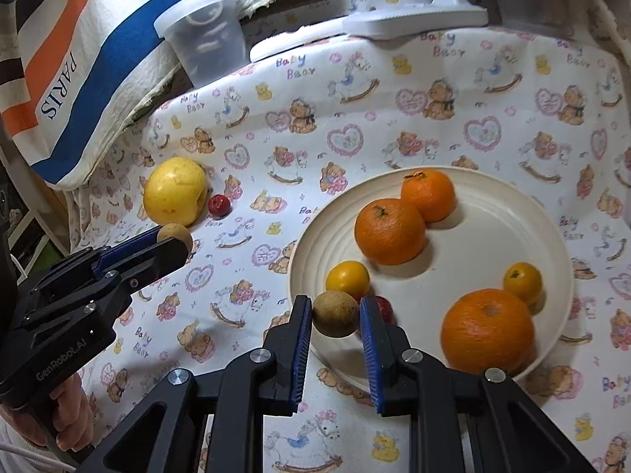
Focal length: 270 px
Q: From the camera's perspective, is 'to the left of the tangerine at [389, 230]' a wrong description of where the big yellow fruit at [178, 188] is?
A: no
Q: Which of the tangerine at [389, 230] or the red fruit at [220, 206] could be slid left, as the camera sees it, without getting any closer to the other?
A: the red fruit
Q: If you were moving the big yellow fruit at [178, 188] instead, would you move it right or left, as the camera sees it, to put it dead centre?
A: right
